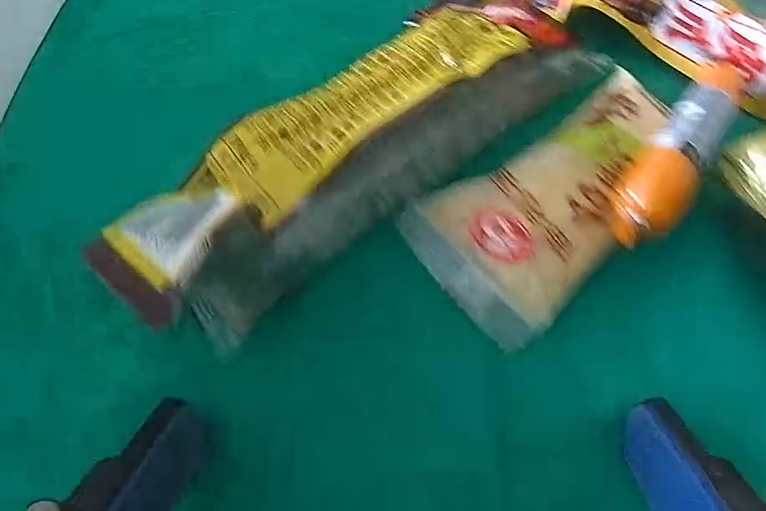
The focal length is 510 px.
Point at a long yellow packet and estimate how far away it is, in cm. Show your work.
Location: (343, 108)
Opposite edges: (296, 97), (384, 216)
Size in the image = sqrt((384 - 296)**2 + (216 - 97)**2) = 148 px
Physical size ~ 3.9 cm
Depth = focal length * physical size / size in the image = 510 * 3.9 / 148 = 13.4 cm
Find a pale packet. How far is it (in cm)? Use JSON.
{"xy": [552, 216], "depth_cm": 12.2}
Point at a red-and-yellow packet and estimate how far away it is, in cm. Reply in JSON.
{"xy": [678, 16], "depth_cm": 15.5}
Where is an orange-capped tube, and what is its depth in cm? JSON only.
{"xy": [668, 176], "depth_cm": 11.3}
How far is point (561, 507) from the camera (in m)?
0.101
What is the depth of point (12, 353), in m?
0.119
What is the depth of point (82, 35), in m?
0.195
